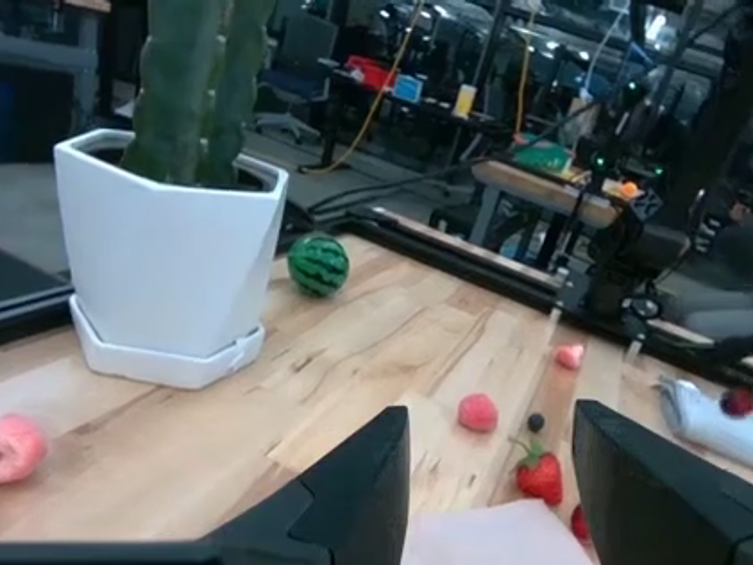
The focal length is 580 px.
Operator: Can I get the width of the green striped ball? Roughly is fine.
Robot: About 2 inches
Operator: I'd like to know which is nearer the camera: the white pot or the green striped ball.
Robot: The white pot
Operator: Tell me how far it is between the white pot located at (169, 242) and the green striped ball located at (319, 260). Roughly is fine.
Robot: About 9 inches
